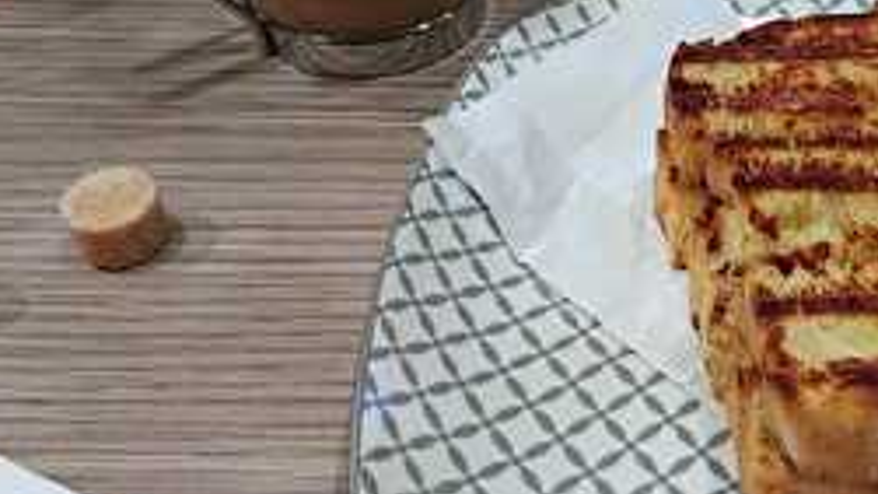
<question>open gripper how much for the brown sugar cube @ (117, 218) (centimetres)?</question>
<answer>approximately 1.8 centimetres</answer>
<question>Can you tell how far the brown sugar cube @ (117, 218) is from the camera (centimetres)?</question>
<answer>approximately 33.4 centimetres</answer>
